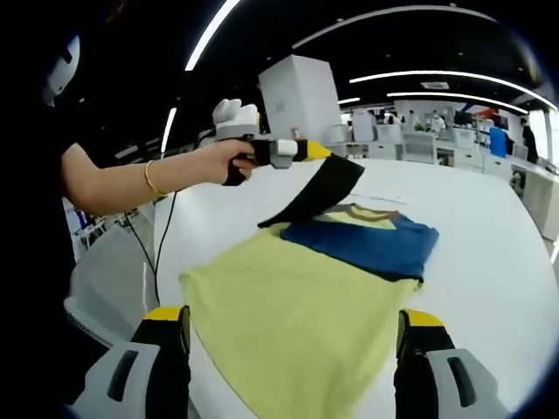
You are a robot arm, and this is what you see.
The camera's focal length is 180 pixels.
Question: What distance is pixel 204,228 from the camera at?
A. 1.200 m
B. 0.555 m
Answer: B.

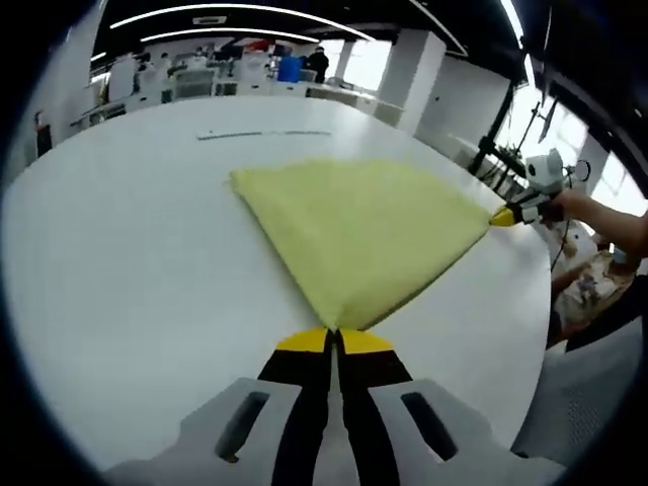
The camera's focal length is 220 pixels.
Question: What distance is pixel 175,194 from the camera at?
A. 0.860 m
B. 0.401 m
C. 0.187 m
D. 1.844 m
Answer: C.

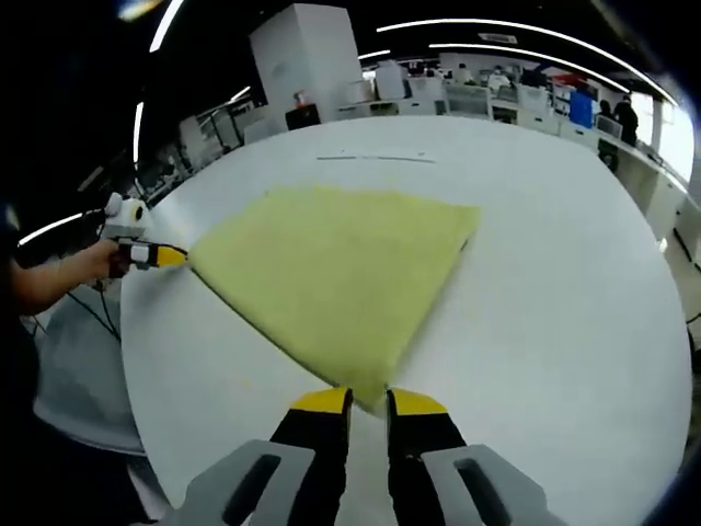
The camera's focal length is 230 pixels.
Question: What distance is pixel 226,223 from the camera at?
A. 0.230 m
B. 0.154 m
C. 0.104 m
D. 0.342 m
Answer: D.

